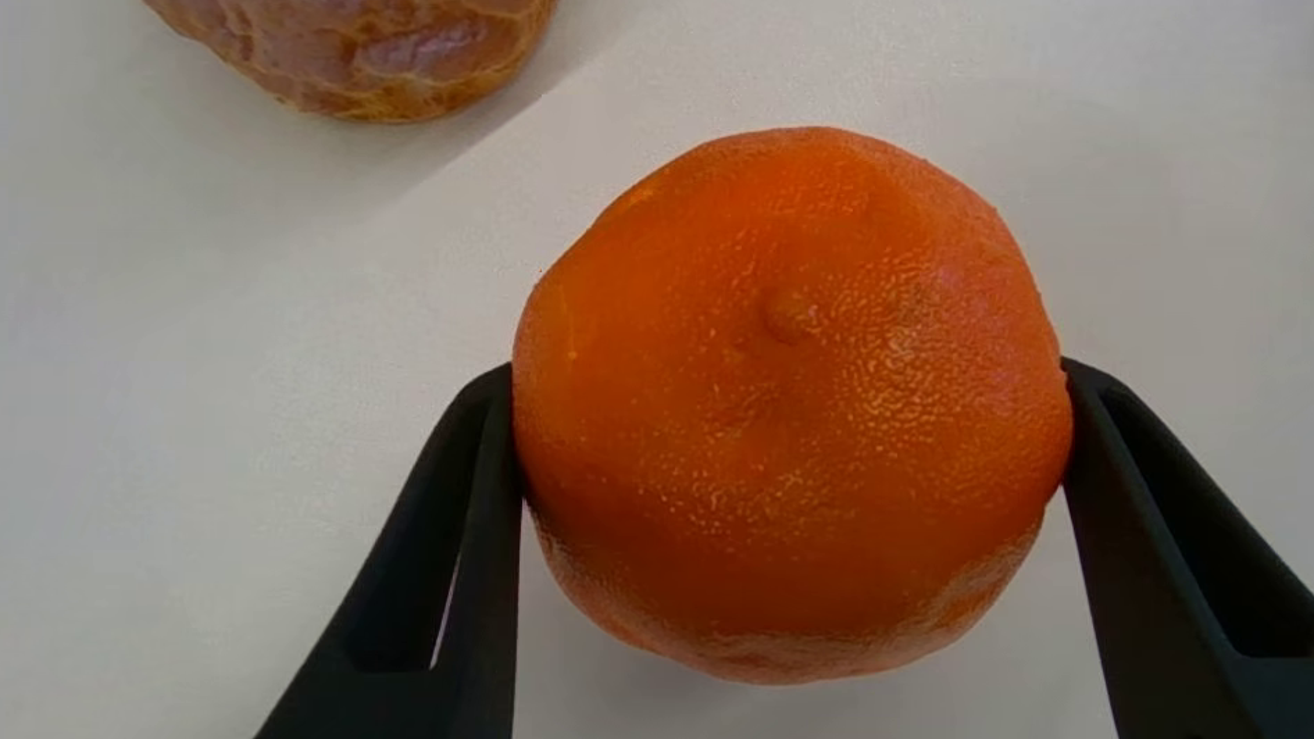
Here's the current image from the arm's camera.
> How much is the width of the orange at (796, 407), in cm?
Around 6.3 centimetres
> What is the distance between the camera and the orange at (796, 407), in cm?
Around 8.8 centimetres
